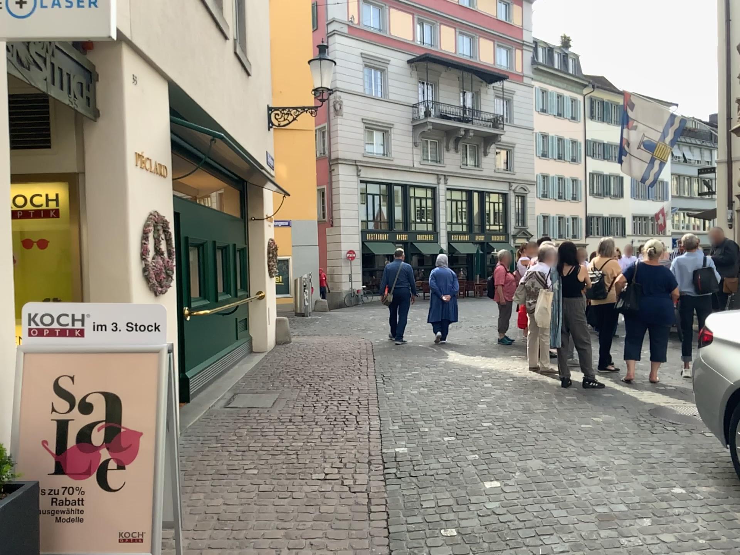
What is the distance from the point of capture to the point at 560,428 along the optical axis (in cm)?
496

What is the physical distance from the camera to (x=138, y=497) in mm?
2590

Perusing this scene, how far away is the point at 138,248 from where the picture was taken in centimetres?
448

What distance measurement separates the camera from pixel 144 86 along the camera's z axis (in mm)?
4551

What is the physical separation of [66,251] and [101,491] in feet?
7.54

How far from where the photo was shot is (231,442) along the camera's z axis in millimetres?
4926

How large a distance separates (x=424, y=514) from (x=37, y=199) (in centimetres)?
338

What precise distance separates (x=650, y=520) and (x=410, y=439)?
2.06m

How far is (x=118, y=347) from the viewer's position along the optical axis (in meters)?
2.65

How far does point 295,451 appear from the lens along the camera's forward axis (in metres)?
4.72

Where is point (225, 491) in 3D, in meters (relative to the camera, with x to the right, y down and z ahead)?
(-0.89, 1.37, 3.91)

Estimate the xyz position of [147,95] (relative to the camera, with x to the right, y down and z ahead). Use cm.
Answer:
(-163, -137, 459)

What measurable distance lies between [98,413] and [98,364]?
0.21 m

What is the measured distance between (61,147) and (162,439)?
2.72m

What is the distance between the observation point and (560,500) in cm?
357

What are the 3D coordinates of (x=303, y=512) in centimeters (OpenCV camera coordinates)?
(-36, 139, 362)

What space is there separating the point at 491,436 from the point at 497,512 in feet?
4.53

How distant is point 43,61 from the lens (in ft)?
11.4
